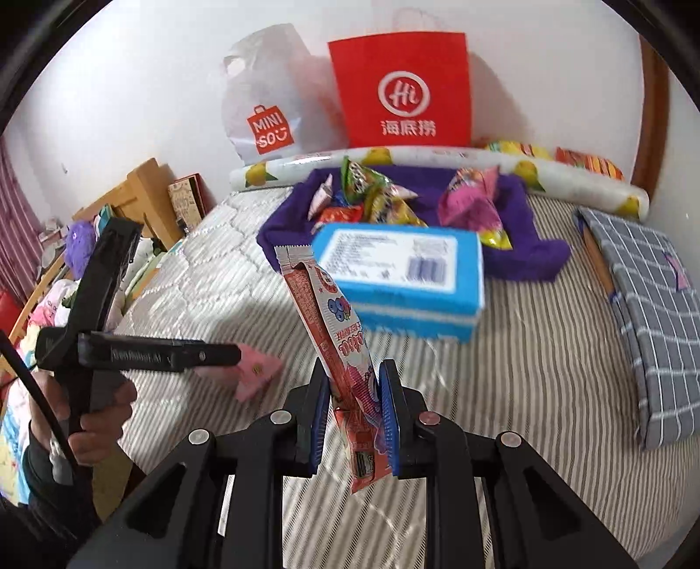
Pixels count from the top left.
pixel (417,416) depth (from camera) = 8.0 cm.
pixel (417,514) depth estimate = 13.7 cm.
pixel (146,258) range from camera = 89.6 cm.
pixel (262,234) z distance from camera = 31.0 cm.
lens-to-pixel (413,128) distance = 39.1 cm.
